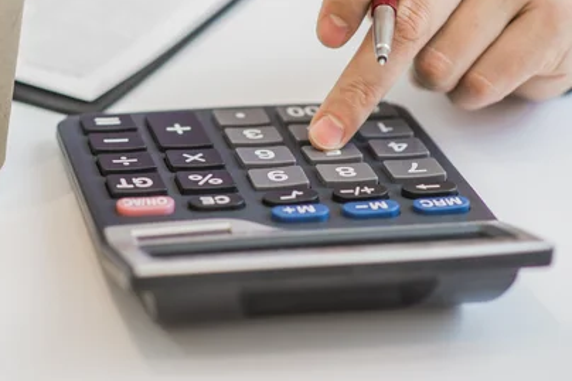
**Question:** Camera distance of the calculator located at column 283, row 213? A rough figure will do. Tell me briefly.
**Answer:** Maybe 60 centimeters.

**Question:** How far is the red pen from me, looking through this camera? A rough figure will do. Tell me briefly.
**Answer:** Roughly 67 centimeters.

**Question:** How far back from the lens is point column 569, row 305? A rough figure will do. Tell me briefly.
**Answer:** 62 centimeters from the camera.

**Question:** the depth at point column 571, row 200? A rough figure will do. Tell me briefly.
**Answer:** Around 68 centimeters.

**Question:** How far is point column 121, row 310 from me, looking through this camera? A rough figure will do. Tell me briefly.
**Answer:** Somewhere near 60 centimeters.

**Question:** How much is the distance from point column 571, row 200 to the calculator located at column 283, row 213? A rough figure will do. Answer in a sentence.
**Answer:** They're about 14 centimeters apart.

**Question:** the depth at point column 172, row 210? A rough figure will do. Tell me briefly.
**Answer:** Roughly 61 centimeters.

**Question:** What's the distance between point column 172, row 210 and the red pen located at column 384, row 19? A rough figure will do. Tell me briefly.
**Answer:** About 13 centimeters apart.

